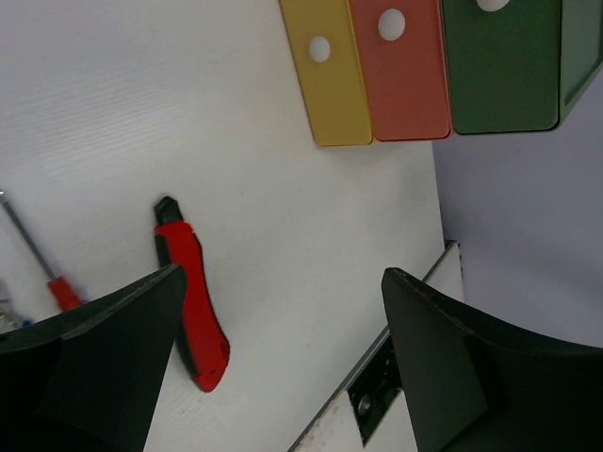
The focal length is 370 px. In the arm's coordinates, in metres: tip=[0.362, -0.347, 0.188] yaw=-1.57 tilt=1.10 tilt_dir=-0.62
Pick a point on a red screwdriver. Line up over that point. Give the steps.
Red screwdriver: at (51, 279)
Going straight down, the gripper lands at: (120, 245)
Error right in the image ≈ -0.042 m
Error up in the image ≈ -0.018 m
Image right, in the arm's axes = (cos(yaw), sin(yaw)) = (cos(-1.57), sin(-1.57)) = (0.001, -1.000)
Image up, in the arm's axes = (-sin(yaw), cos(yaw)) = (1.000, 0.001)
Move = error right * image right + error up * image up = -0.042 * (0.001, -1.000) + (-0.018) * (1.000, 0.001) = (-0.018, 0.042) m
New position = tip + move = (0.362, -0.347) + (-0.018, 0.042) = (0.344, -0.305) m
Distance to move = sqrt((-0.018)^2 + 0.042^2) = 0.046 m
Lined up to begin with (within 0.02 m)? 0.046 >= 0.02, so no
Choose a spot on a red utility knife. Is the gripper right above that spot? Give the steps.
Red utility knife: at (193, 302)
Going straight down, the gripper lands at: (120, 245)
Error right in the image ≈ 0.047 m
Error up in the image ≈ -0.046 m
Image right, in the arm's axes = (cos(yaw), sin(yaw)) = (cos(-1.57), sin(-1.57)) = (0.001, -1.000)
Image up, in the arm's axes = (-sin(yaw), cos(yaw)) = (1.000, 0.001)
Move = error right * image right + error up * image up = 0.047 * (0.001, -1.000) + (-0.046) * (1.000, 0.001) = (-0.046, -0.047) m
New position = tip + move = (0.362, -0.347) + (-0.046, -0.047) = (0.316, -0.394) m
Distance to move = sqrt((-0.046)^2 + (-0.047)^2) = 0.066 m
Lined up (within 0.02 m)? 0.066 >= 0.02, so no
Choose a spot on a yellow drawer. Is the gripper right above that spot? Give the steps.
Yellow drawer: at (325, 76)
Going straight down, the gripper lands at: (120, 245)
Error right in the image ≈ 0.167 m
Error up in the image ≈ 0.145 m
Image right, in the arm's axes = (cos(yaw), sin(yaw)) = (cos(-1.57), sin(-1.57)) = (0.001, -1.000)
Image up, in the arm's axes = (-sin(yaw), cos(yaw)) = (1.000, 0.001)
Move = error right * image right + error up * image up = 0.167 * (0.001, -1.000) + 0.145 * (1.000, 0.001) = (0.145, -0.167) m
New position = tip + move = (0.362, -0.347) + (0.145, -0.167) = (0.507, -0.514) m
Distance to move = sqrt(0.145^2 + (-0.167)^2) = 0.221 m
Lined up (within 0.02 m)? 0.221 >= 0.02, so no
